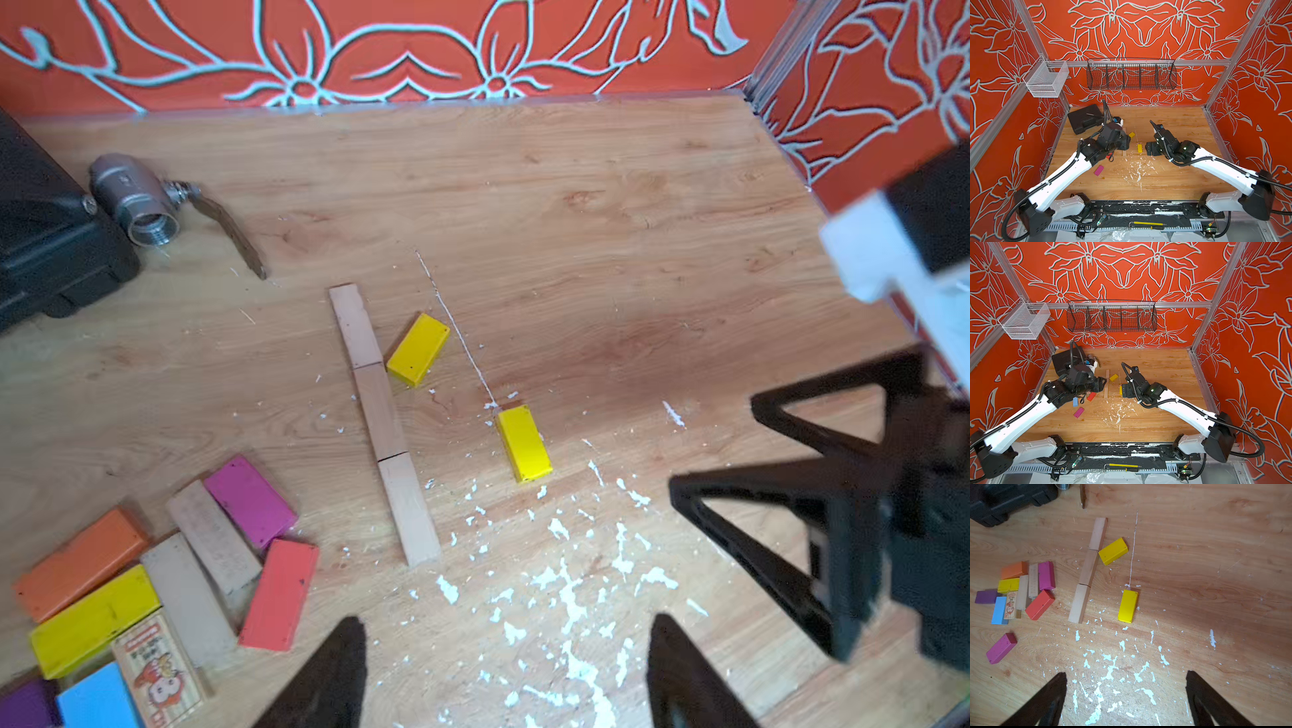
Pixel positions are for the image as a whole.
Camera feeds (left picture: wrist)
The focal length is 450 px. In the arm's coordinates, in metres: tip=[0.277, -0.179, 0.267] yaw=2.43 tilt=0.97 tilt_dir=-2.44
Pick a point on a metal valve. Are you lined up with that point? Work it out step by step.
Metal valve: at (138, 200)
Spot straight below the gripper: (426, 634)
Offset right in the picture ≈ -0.250 m
Offset up in the picture ≈ 0.281 m
Picture right, in the arm's axes = (cos(yaw), sin(yaw)) = (cos(2.43), sin(2.43)) = (-0.757, 0.653)
Picture up, in the arm's axes = (-sin(yaw), cos(yaw)) = (-0.653, -0.757)
Move = offset right * picture right + offset up * picture up = -0.250 * (-0.757, 0.653) + 0.281 * (-0.653, -0.757) = (0.006, -0.376) m
Goal = tip + move = (0.277, -0.179) + (0.006, -0.376) = (0.283, -0.555) m
Length of the move = sqrt(0.006^2 + (-0.376)^2) = 0.376 m
Lined up (within 0.02 m)? 0.376 >= 0.02, so no
